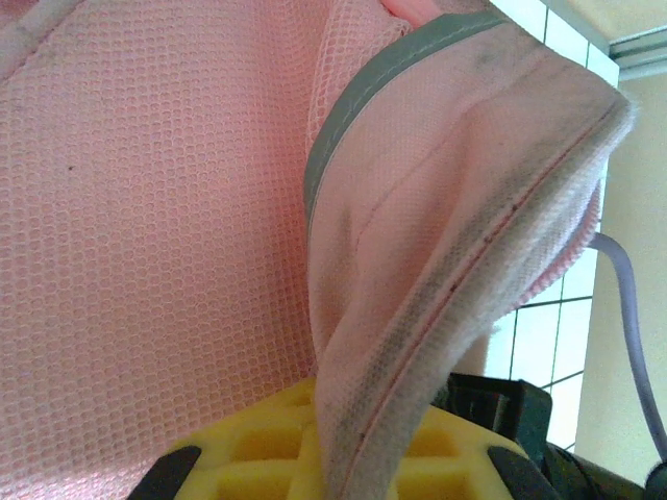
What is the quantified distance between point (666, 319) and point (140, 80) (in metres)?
0.638

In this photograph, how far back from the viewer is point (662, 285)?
52.4 cm

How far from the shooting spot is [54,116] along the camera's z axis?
14.1 centimetres

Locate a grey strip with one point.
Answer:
(344, 115)

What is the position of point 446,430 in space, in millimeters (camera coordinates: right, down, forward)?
(19, 30, 69)

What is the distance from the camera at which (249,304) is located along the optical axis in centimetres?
16.4

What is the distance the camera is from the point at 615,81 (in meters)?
0.515

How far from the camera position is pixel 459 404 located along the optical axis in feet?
0.395

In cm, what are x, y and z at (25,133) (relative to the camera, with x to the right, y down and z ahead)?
(-10.1, -3.9, 13.5)

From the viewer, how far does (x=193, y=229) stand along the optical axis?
0.518 ft

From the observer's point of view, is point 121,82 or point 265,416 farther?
point 121,82

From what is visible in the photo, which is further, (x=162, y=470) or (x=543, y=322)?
(x=543, y=322)

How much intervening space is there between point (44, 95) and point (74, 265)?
5.9 cm

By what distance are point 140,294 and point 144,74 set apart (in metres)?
0.083

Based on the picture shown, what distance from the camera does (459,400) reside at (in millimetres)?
121

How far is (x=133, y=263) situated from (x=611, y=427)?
0.660 meters

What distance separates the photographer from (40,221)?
136mm

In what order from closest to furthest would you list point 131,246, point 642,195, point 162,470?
point 162,470 → point 131,246 → point 642,195
